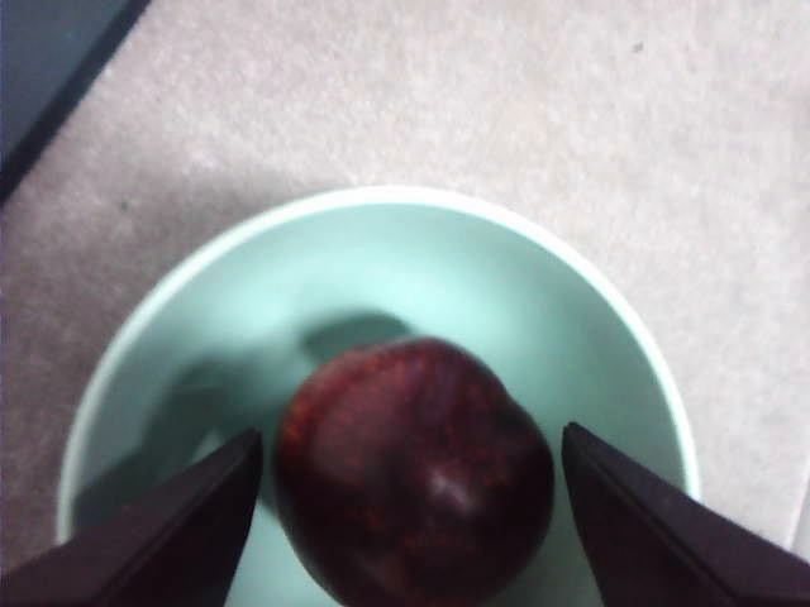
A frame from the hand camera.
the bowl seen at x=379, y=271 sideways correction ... left by 0.4 inches
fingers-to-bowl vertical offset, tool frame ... up by 1.0 inches
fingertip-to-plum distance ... 0.8 inches
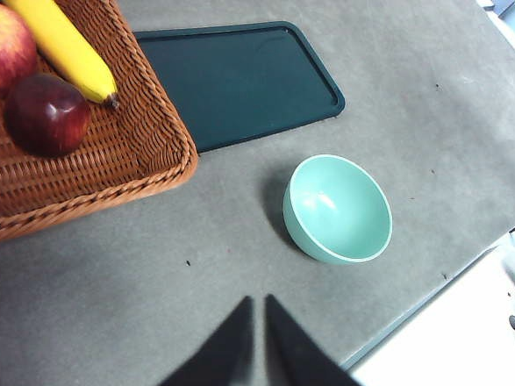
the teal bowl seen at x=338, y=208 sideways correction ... right by 3.5 inches
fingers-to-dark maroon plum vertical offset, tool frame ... up by 1.3 inches
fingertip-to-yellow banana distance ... 13.5 inches
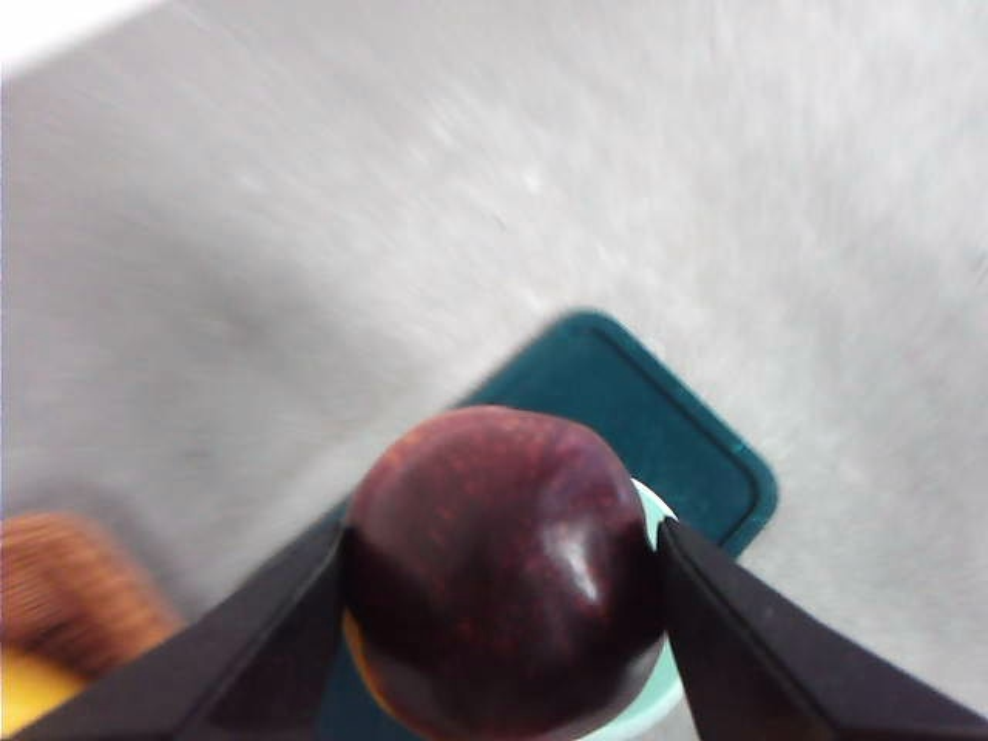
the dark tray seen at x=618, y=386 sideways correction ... right by 2.6 inches
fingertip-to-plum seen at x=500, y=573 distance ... 0.8 inches
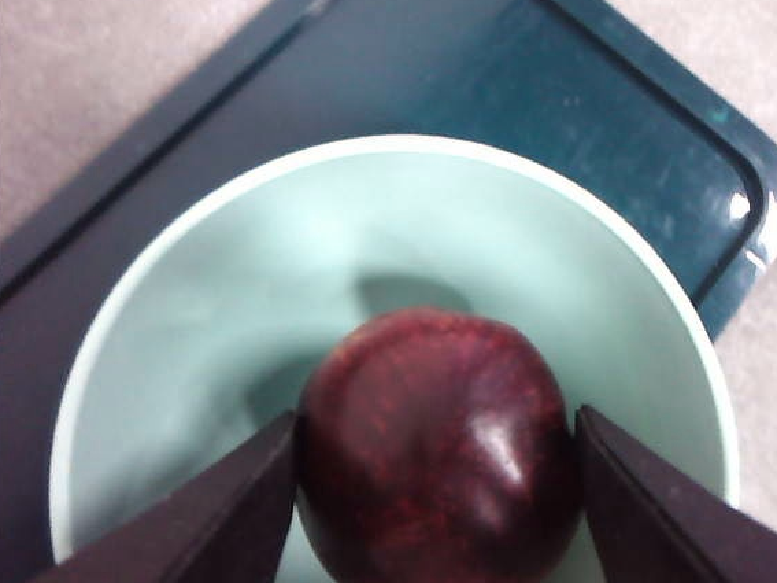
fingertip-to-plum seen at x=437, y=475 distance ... 0.9 inches
